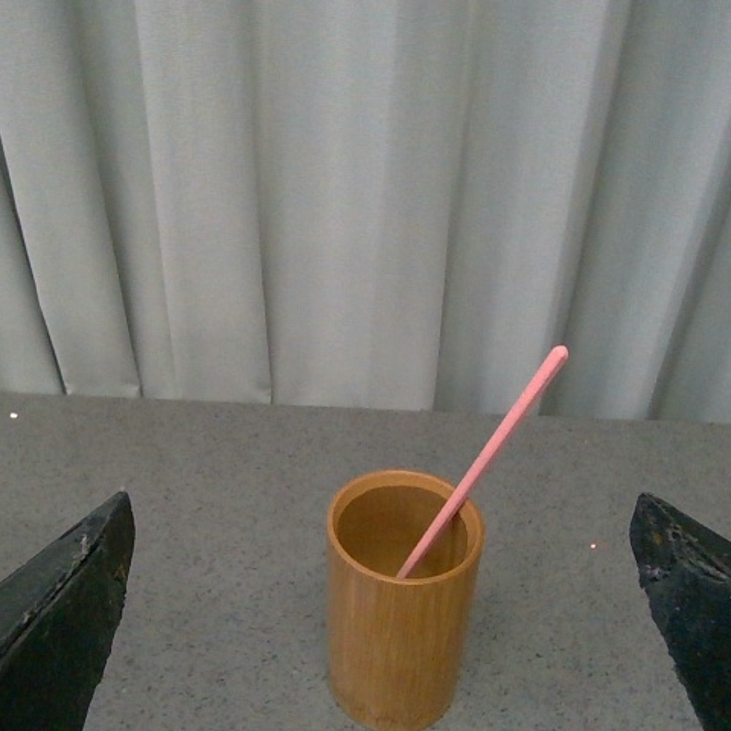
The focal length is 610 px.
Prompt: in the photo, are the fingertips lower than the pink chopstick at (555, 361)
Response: yes

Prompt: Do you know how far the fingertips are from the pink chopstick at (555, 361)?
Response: around 8.9 in

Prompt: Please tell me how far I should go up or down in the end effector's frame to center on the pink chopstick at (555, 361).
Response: down: 2.9 in

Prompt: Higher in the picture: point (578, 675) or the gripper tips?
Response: the gripper tips

